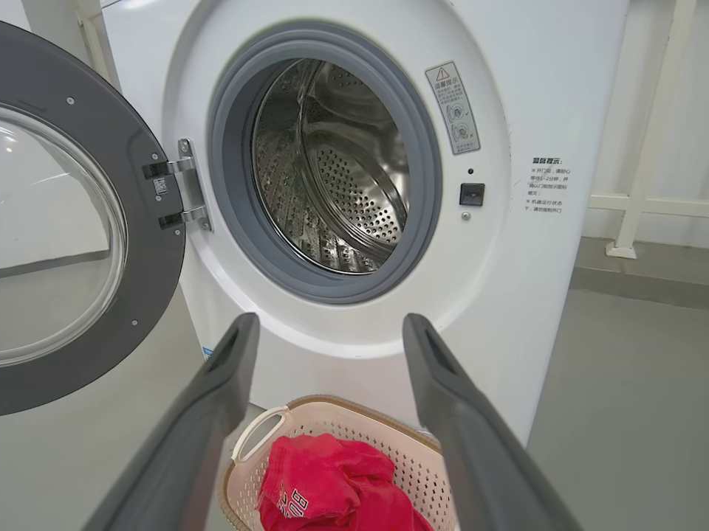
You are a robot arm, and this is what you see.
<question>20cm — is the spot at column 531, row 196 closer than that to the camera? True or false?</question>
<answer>false</answer>
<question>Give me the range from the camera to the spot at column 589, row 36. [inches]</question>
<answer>11.4in</answer>
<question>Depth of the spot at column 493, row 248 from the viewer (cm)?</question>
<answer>39.5cm</answer>
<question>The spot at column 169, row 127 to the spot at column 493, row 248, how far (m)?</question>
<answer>0.483m</answer>
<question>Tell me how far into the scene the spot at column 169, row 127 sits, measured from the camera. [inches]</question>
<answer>21.0in</answer>
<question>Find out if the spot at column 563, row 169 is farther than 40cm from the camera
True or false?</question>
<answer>false</answer>
